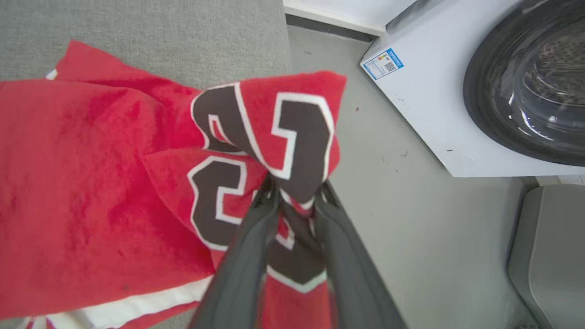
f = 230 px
* **distance the garment at <82, 182> to the white washing machine at <434, 114>:** 36 in.
* **spatial distance the pale floor at <411, 228> to pixel <433, 124>:** 15 in.
* **farther of pixel <416, 24> and the white washing machine at <434, 114>:** The white washing machine at <434, 114>.
* **depth reading for the pale floor at <411, 228>:** 31 in.
* **Euclidean distance pixel <86, 291> to pixel <188, 79>:** 6 in.
* **pixel <433, 124> compared to the garment at <82, 182>, nearer:** The garment at <82, 182>.
